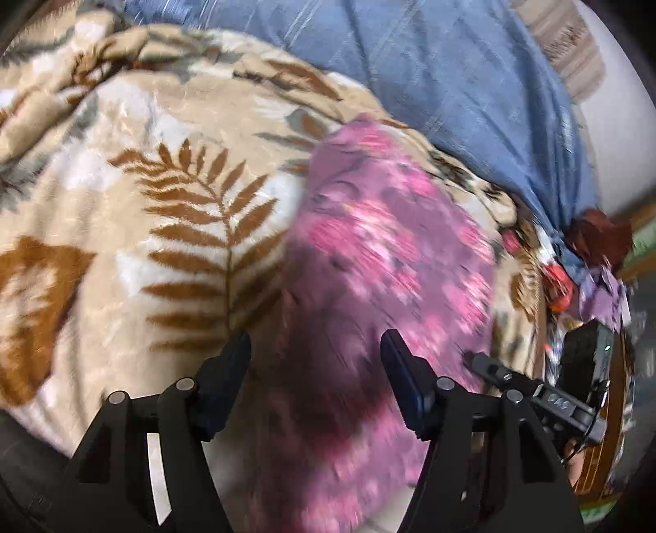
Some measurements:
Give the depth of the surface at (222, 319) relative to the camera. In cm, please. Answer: 14.1 centimetres.
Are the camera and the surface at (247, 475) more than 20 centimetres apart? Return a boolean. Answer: False
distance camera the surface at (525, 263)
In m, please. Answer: 0.454 metres.
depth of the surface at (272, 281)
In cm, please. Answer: 16.3 centimetres.
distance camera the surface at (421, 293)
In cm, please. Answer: 15.1 centimetres.
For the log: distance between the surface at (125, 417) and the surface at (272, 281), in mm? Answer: 122 millimetres.
